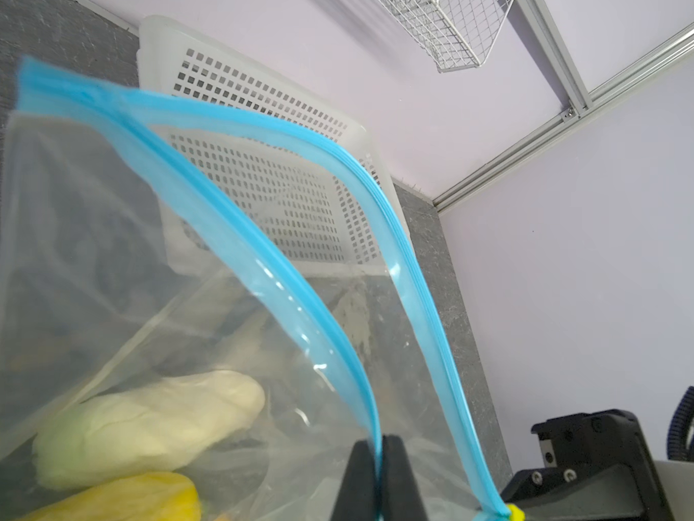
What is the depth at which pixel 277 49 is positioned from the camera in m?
0.550

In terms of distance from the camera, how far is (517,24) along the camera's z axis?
56.3 cm

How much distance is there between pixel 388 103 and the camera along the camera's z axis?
66.6 cm

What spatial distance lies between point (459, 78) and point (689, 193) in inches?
18.32

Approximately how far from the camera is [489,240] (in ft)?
2.774

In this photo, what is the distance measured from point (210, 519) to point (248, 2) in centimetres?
55.9

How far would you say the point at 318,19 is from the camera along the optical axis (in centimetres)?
52.3

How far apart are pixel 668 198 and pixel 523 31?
1.309 ft

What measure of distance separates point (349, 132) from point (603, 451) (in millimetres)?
513

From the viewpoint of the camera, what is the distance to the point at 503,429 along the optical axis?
0.722 meters

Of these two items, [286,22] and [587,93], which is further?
[587,93]

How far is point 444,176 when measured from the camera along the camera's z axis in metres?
0.887

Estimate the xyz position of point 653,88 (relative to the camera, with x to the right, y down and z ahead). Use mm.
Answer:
(616, -323, 652)

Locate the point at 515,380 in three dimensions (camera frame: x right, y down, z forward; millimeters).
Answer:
(376, 249, 739)

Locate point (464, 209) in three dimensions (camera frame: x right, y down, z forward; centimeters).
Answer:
(32.0, -12.8, 91.0)

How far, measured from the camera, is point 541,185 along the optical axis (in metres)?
0.781

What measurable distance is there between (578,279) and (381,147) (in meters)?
0.494

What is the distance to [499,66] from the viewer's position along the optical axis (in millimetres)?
633

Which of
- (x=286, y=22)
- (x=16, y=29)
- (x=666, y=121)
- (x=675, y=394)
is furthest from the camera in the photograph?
(x=666, y=121)

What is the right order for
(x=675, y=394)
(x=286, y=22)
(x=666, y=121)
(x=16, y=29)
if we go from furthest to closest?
(x=666, y=121) > (x=675, y=394) > (x=286, y=22) > (x=16, y=29)

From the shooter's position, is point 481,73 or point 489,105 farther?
point 489,105

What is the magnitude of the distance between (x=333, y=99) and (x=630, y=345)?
0.702 metres

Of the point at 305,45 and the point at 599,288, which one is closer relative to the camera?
the point at 305,45
